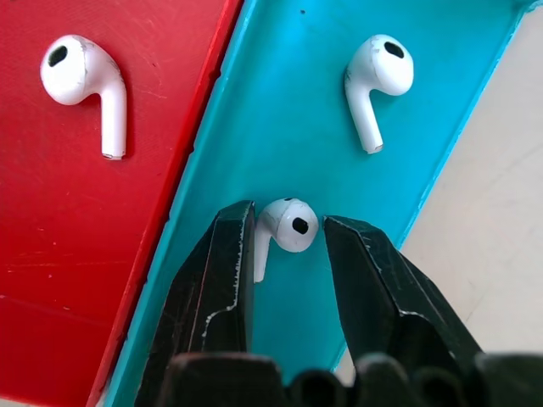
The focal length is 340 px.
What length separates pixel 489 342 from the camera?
0.406 feet

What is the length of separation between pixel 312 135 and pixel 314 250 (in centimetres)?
3.5

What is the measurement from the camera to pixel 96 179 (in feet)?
0.305

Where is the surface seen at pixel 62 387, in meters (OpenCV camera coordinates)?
(-0.054, 0.049, 0.087)

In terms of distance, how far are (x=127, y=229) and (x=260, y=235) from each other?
0.039 m

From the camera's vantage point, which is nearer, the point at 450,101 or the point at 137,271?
the point at 137,271

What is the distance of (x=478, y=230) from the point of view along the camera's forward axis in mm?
113

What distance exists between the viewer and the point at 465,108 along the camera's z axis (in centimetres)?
10.2

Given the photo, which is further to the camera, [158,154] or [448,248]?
[448,248]

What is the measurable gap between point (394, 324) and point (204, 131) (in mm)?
55

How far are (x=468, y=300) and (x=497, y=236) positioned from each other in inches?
0.98

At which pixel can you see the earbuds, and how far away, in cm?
(288, 225), 9.1 cm

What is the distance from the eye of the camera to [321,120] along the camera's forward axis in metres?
0.098

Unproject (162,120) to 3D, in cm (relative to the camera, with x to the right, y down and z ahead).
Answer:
(-2.9, -2.2, 9.1)

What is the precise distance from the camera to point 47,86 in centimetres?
7.9

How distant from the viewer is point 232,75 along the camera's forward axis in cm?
8.8

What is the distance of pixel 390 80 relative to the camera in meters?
0.089
